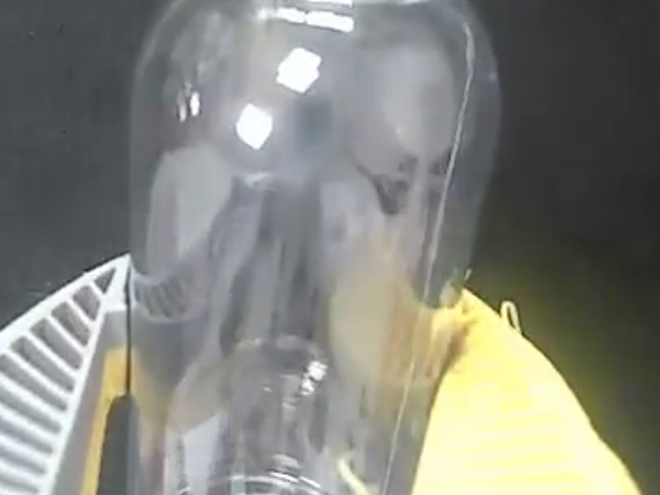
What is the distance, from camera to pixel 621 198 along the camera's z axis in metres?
0.195

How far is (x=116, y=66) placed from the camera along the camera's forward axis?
19.7 cm

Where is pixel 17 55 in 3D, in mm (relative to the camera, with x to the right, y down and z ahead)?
(-76, -47, 199)

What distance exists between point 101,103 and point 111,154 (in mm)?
13

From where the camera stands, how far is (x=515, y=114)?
19.2 cm

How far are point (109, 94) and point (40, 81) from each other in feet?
0.059

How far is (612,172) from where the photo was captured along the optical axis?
19.3cm

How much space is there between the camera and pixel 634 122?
19.1 centimetres

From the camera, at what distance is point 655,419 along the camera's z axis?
204mm

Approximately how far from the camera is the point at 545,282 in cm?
20.0

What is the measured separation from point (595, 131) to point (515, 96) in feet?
0.061

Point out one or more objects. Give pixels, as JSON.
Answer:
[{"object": "uncapped clear bottle", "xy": [307, 99]}]

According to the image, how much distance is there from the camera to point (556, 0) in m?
0.187

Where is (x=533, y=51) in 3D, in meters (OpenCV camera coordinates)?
(0.045, -0.043, 0.189)

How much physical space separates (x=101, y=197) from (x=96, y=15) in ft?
0.145
